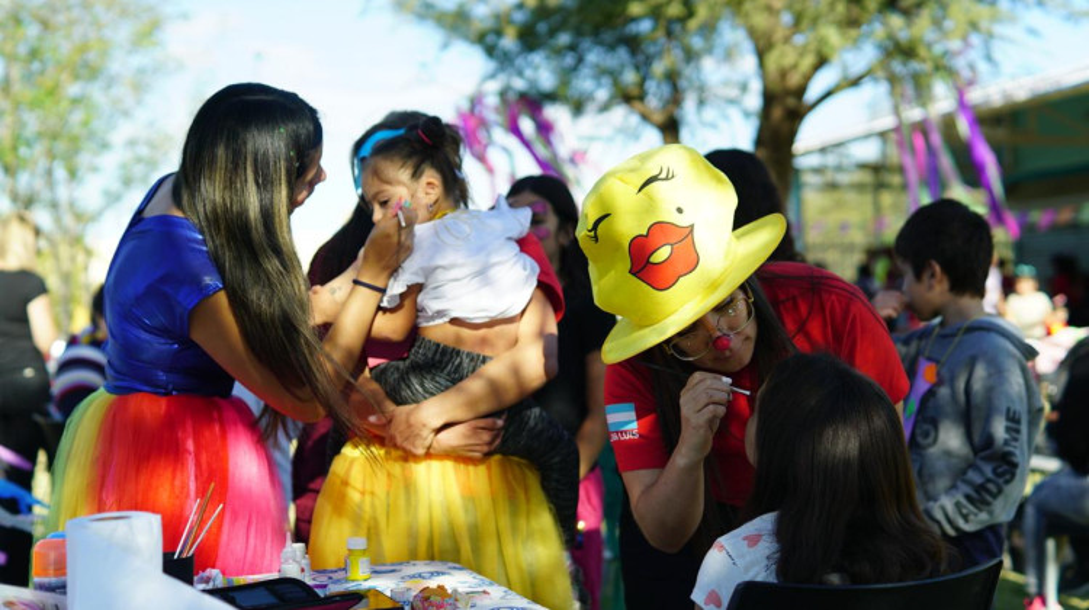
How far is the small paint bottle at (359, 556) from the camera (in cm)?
195.9
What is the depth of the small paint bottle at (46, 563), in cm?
158.5
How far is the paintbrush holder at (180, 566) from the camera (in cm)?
161.9
